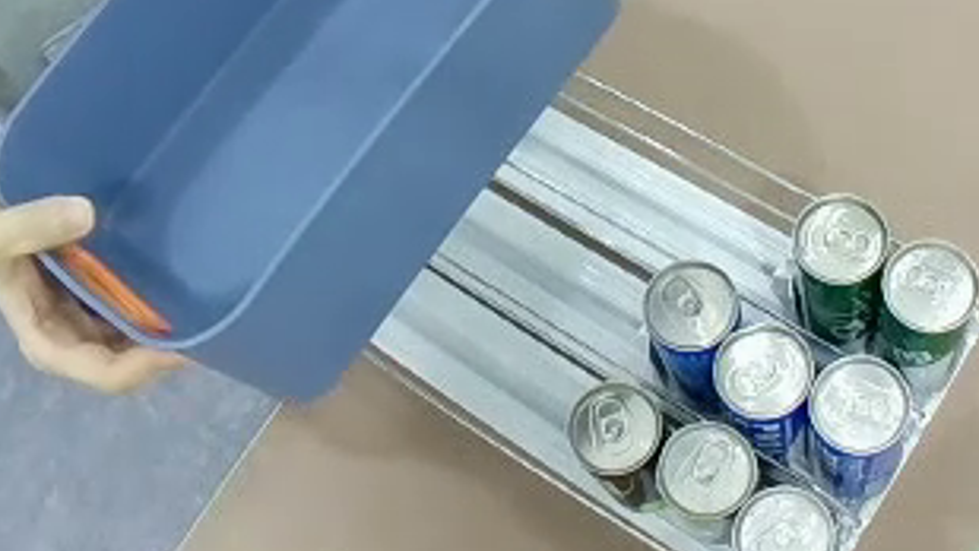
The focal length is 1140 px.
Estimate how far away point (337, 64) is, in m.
0.63
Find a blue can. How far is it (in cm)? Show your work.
Location: (692, 299)
Endpoints: (651, 335), (730, 335)
Apparent size = 730 - 651 = 79 px
Actual size ≈ 4.1 cm
Depth = focal length · actual size / apparent size = 1140 · 4.1 / 79 = 59.2 cm
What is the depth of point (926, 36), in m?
0.80
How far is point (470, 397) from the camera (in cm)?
73.6
